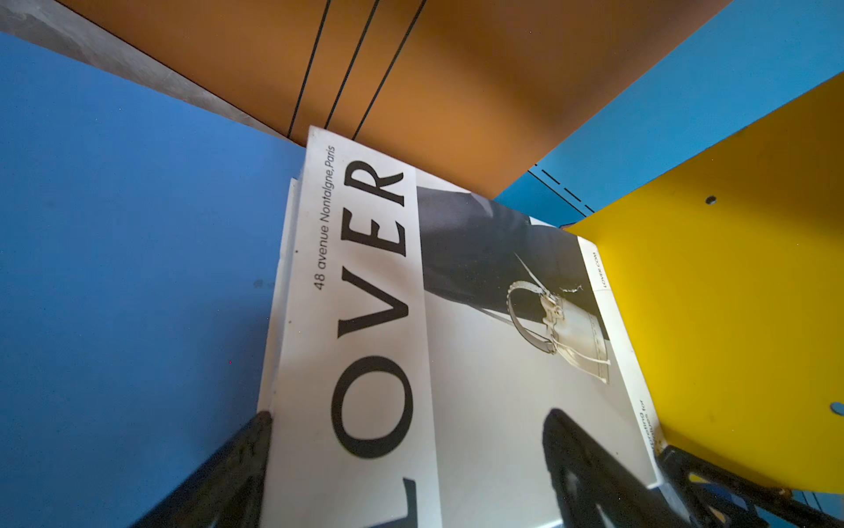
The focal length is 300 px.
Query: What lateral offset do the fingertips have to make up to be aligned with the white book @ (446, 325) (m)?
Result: 0.019 m right
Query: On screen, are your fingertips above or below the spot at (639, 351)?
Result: below
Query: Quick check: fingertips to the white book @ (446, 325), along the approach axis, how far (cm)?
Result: 5.8 cm
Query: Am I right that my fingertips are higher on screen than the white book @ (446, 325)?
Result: no
